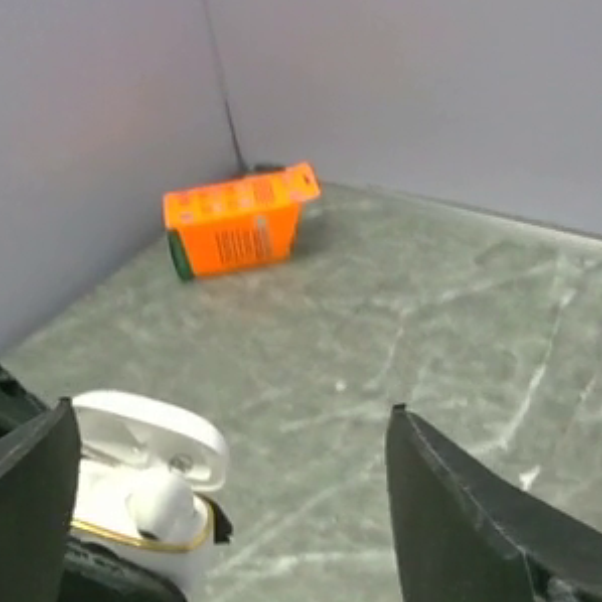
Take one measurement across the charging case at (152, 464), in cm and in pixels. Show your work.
Physical size ≈ 4.7 cm
Edge pixels: (152, 399), (152, 570)
Apparent size = 570 - 399 = 171 px
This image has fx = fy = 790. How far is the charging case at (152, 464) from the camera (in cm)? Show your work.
Distance = focal length × physical size / apparent size = 790 × 4.7 / 171 = 21.7 cm
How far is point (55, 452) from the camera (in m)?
0.136
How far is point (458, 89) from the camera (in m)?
0.810
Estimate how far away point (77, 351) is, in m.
0.789
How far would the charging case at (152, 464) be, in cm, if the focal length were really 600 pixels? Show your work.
Distance = focal length × physical size / apparent size = 600 × 4.7 / 171 = 16.5 cm
